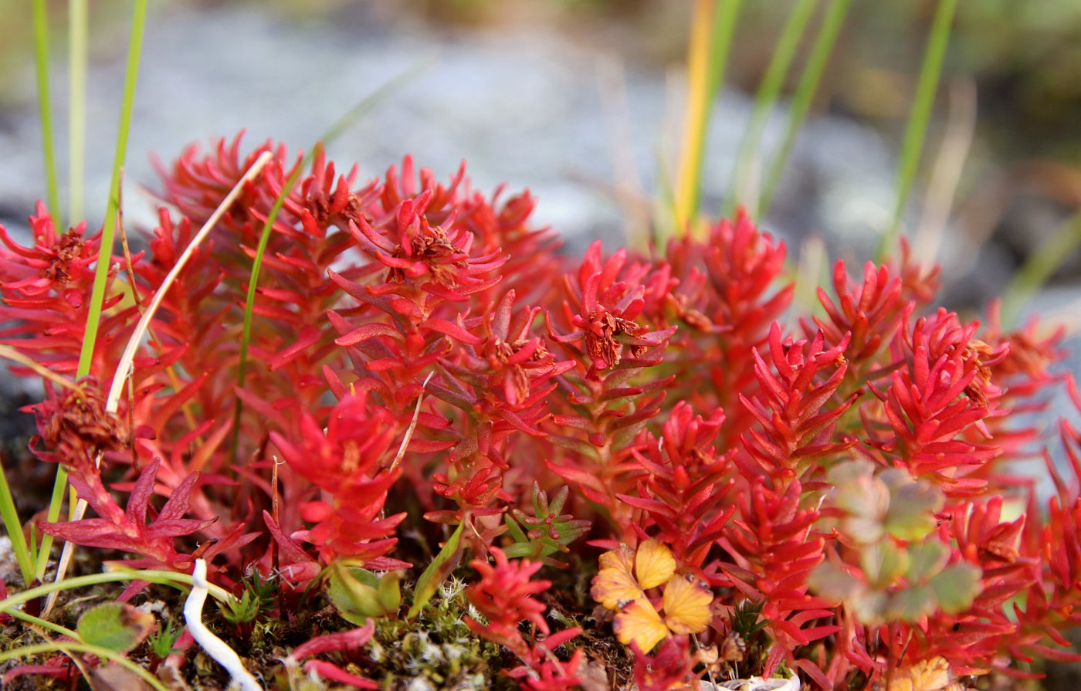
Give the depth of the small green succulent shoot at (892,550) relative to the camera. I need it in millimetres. That's 154 millimetres.
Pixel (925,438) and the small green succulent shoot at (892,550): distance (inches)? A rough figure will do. approx 1 inch
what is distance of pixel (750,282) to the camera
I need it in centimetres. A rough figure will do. Somewhere near 21 centimetres.
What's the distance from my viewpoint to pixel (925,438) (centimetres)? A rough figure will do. Estimated at 17 centimetres.
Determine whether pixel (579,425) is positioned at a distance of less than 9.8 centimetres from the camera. No
